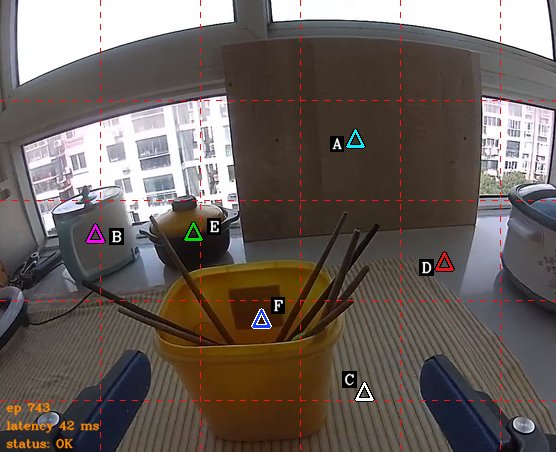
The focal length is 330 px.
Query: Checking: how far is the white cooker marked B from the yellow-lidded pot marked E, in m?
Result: 0.20
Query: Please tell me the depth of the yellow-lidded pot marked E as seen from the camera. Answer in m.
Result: 0.57
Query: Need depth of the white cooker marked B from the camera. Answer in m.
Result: 0.56
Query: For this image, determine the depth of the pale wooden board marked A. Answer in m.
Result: 0.63
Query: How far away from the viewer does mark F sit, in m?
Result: 0.32
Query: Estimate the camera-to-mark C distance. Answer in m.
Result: 0.31
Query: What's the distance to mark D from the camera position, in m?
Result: 0.55
